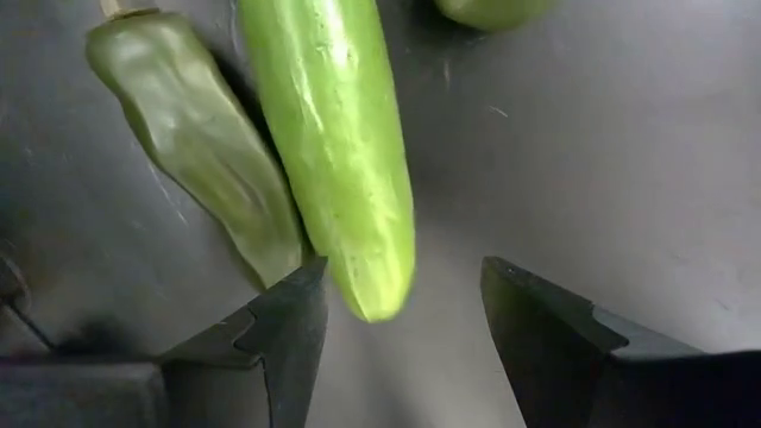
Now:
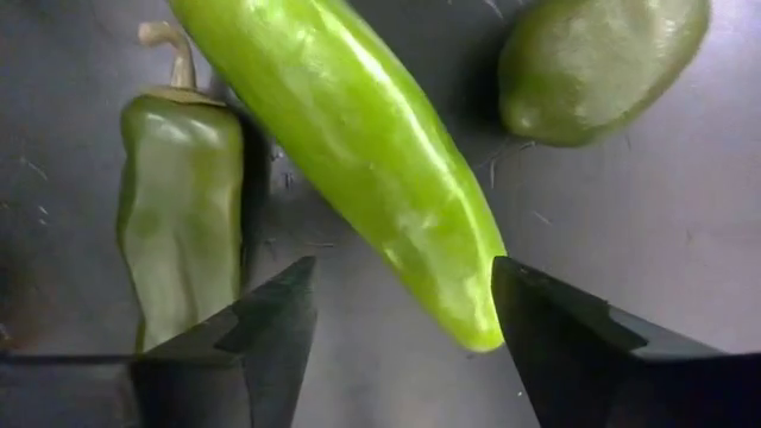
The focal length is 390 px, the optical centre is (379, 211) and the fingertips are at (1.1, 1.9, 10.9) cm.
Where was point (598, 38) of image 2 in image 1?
out of view
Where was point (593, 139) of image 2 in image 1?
[530, 16]
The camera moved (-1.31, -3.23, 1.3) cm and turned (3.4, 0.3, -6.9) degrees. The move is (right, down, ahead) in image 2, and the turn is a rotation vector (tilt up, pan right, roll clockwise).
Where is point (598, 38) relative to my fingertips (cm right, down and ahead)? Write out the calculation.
Match in image 1: out of view, so can't triangulate
Depth ≈ 11.9 cm
Right of the camera = (x - centre x) * depth / focal length = (598 - 379) * 11.9 / 390 = 6.7 cm
Down from the camera = (y - centre y) * depth / focal length = (38 - 211) * 11.9 / 390 = -5.3 cm
From the fingertips = (right, down, depth) - fingertips = (6.7, -5.3, 11.9) - (1.1, 1.9, 10.9) = (5.6, -7.2, 1.0) cm
Is that point where the fingertips would close? no
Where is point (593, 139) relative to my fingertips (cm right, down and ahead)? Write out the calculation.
Match in image 1: (530, 16)
Lens distortion: small
Corrected for the turn = (530, 16) rotated by (-3.4, -0.3, 6.9) degrees = (544, 63)
Shift in y = 63 - 139 = -76 px
Pixels from centre = 63 - 211 = -148 px
Depth = (focal length * move down - pixels from centre * move ahead) / shift = (390 * (-3.23) - (-148) * 1.3) / (-76) = (-1259.7 - (-192.4)) / (-76) = -1067.3 / (-76) = 14.0 cm
Right of the camera ≈ 7.8 cm
Down from the camera ≈ -2.6 cm
From the fingertips = (right, down, depth) - fingertips = (7.8, -2.6, 14.0) - (1.1, 1.9, 10.9) = (6.7, -4.5, 3.1) cm
Is that point where the fingertips would close? no
